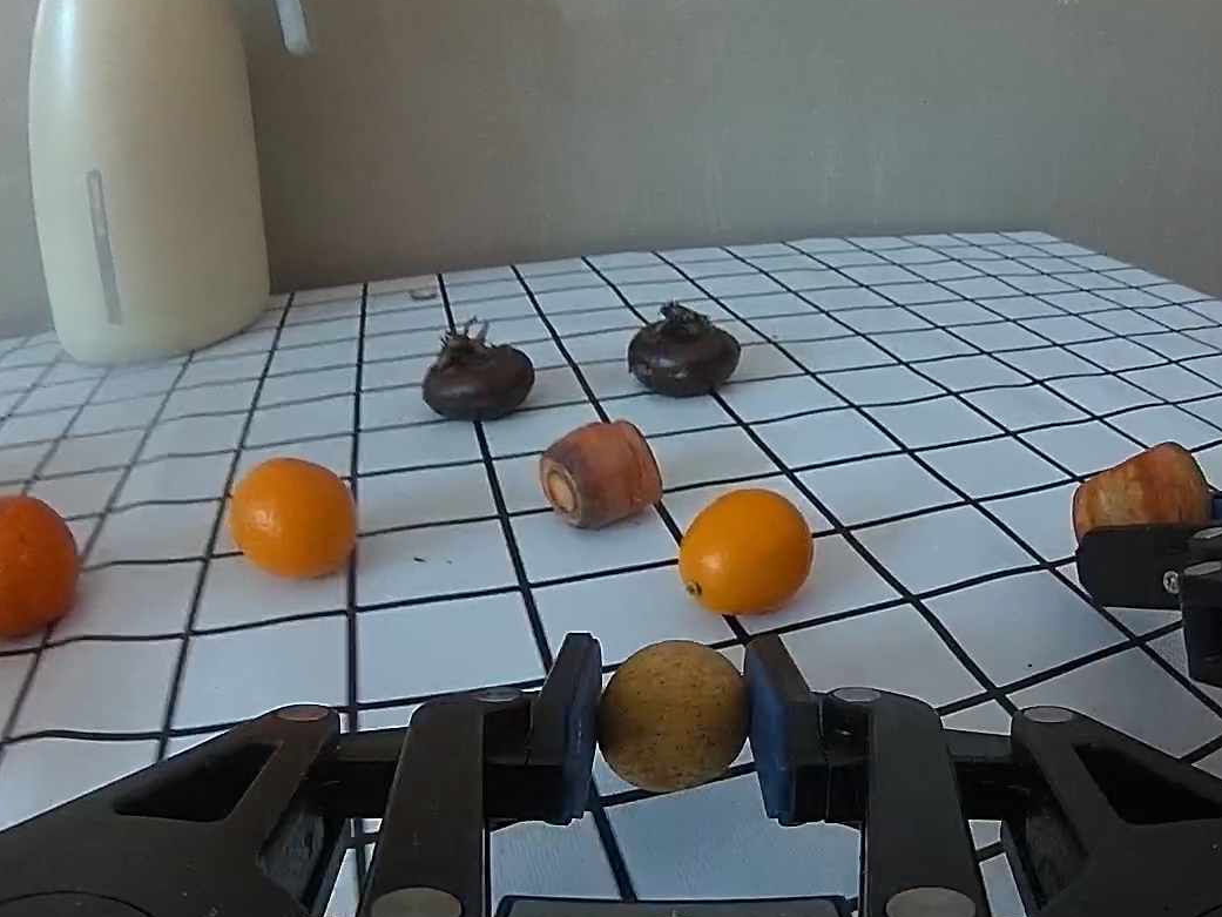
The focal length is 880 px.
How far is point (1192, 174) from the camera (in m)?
0.728
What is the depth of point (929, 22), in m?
0.596
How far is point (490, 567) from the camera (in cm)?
24.1
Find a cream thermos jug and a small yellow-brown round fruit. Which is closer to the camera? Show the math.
Cream thermos jug: pixel (148, 129), depth ≈ 35.8 cm
Small yellow-brown round fruit: pixel (673, 716), depth ≈ 12.4 cm
Comparison: 12.4 < 35.8
Closer: small yellow-brown round fruit
